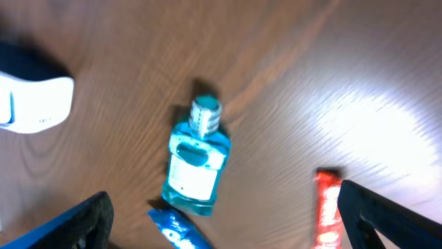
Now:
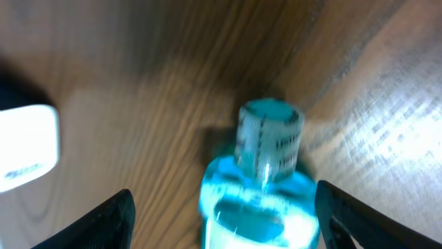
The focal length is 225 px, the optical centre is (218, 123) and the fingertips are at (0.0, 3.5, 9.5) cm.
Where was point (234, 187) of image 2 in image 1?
[187, 138]
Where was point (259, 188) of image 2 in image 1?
[198, 139]
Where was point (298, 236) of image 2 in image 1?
[214, 162]
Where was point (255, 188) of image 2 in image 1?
[197, 139]
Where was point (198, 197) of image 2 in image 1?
[168, 143]
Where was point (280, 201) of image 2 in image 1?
[207, 146]
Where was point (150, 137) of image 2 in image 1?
[141, 107]
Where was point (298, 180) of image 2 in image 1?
[217, 136]
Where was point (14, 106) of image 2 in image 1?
[48, 77]
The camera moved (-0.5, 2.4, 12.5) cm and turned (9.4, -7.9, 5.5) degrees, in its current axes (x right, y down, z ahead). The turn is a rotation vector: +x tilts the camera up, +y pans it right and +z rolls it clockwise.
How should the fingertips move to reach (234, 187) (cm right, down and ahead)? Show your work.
In image 1: (187, 138)
Lens distortion: small
Corrected for the turn = (187, 138) rotated by (-9.4, 7.9, -5.5) degrees = (221, 177)
Parallax in x = 221 - 234 = -13 px
Pixels from centre = 221 - 218 = 3 px
Depth = (focal length × move right - pixels from centre × move ahead) / parallax = (225 × (-0.5) - 3 × 12.5) / (-13) = (-112.5 - 37.5) / (-13) = -150 / (-13) = 11.5 cm
Right of the camera = (x - centre x) × depth / focal length = (234 - 218) × 11.5 / 225 = 0.8 cm
Down from the camera = (y - centre y) × depth / focal length = (187 - 123) × 11.5 / 225 = 3.3 cm
Offset = (right, down, depth) - fingertips = (0.8, 3.3, 11.5) - (0.0, 3.5, 9.5) = (0.8, -0.2, 2.0) cm
Would the fingertips close on that exact spot? no
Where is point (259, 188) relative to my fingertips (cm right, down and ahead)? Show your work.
In image 1: (198, 139)
Lens distortion: small
Corrected for the turn = (198, 139) rotated by (-9.4, 7.9, -5.5) degrees = (232, 177)
Parallax in x = 232 - 259 = -27 px
Pixels from centre = 232 - 218 = 14 px
Depth = (focal length × move right - pixels from centre × move ahead) / parallax = (225 × (-0.5) - 14 × 12.5) / (-27) = (-112.5 - 175) / (-27) = -287.5 / (-27) = 10.6 cm
Right of the camera = (x - centre x) × depth / focal length = (259 - 218) × 10.6 / 225 = 1.9 cm
Down from the camera = (y - centre y) × depth / focal length = (188 - 123) × 10.6 / 225 = 3.1 cm
Offset = (right, down, depth) - fingertips = (1.9, 3.1, 10.6) - (0.0, 3.5, 9.5) = (1.9, -0.4, 1.1) cm
Would the fingertips close on that exact spot? maybe
